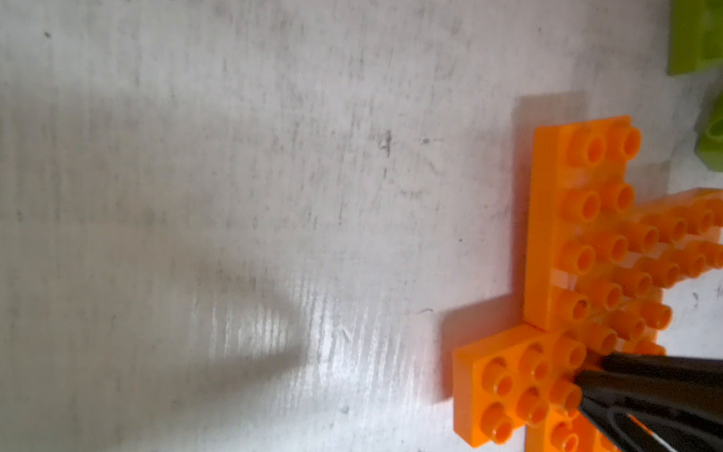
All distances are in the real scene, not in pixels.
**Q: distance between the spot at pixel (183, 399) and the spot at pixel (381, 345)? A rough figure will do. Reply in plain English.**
Around 7 cm.

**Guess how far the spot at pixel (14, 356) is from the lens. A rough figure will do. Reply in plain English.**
That's 8 cm.

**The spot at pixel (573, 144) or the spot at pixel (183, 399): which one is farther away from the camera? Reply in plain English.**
That's the spot at pixel (573, 144).

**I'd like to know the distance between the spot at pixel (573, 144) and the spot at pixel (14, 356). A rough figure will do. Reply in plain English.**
roughly 17 cm

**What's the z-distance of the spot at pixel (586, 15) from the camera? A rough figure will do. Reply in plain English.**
The depth is 15 cm.

